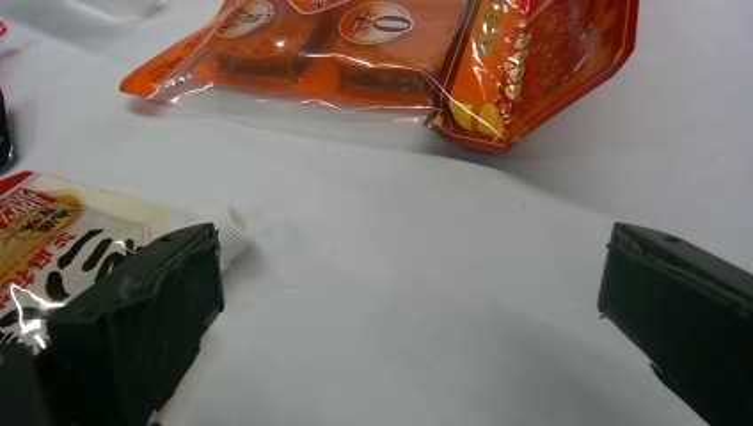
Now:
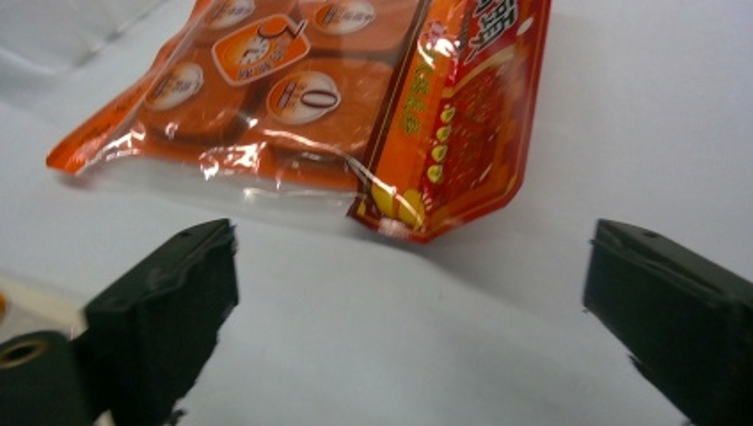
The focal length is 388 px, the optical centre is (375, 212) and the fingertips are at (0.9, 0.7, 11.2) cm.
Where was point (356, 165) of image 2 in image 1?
[431, 82]
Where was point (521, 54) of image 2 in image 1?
out of view
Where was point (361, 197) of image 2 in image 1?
[437, 111]
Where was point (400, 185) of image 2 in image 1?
[477, 102]
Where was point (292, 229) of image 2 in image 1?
[363, 145]
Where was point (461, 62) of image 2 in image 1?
out of view
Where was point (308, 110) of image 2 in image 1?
[381, 33]
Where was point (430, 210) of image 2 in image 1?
[509, 123]
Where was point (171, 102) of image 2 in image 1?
[242, 30]
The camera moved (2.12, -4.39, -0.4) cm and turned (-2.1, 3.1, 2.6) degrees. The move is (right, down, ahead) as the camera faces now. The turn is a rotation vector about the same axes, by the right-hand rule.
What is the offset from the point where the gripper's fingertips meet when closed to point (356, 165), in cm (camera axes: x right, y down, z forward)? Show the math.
In image 1: (431, 82)
Lens distortion: small
Corrected for the turn = (431, 82) rotated by (2.1, -3.1, -2.6) degrees = (404, 65)
Shift in y = 65 - 165 = -100 px
Pixels from centre = 65 - 212 = -147 px
Depth = (focal length * move down - pixels from centre * move ahead) / shift = (388 * (-4.39) - (-147) * (-0.4)) / (-100) = (-1703.32 - 58.8) / (-100) = -1762.12 / (-100) = 17.6 cm
Right of the camera = (x - centre x) * depth / focal length = (356 - 375) * 17.6 / 388 = -0.9 cm
Down from the camera = (y - centre y) * depth / focal length = (165 - 212) * 17.6 / 388 = -2.1 cm
From the fingertips = (right, down, depth) - fingertips = (-0.9, -2.1, 17.6) - (0.9, 0.7, 11.2) = (-1.8, -2.8, 6.4) cm
Between the fingers? no
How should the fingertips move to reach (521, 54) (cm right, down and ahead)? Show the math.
In image 1: out of view, so can't triangulate
Estimated depth ≈ 15.2 cm
Right of the camera = (x - centre x) * depth / focal length = (521 - 375) * 15.2 / 388 = 5.7 cm
Down from the camera = (y - centre y) * depth / focal length = (54 - 212) * 15.2 / 388 = -6.2 cm
From the fingertips = (right, down, depth) - fingertips = (5.7, -6.2, 15.2) - (0.9, 0.7, 11.2) = (4.8, -6.9, 4.0) cm
Between the fingers? no
